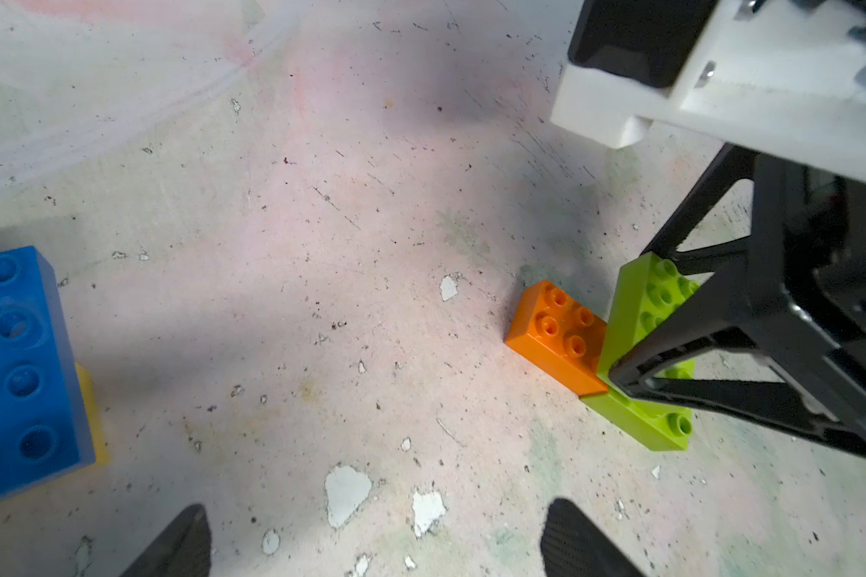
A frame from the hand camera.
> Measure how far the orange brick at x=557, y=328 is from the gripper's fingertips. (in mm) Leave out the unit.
140
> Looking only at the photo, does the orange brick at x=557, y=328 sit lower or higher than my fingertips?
higher
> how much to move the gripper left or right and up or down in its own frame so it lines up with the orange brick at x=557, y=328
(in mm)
right: 83, down: 34
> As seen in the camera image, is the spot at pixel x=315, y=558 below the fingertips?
yes
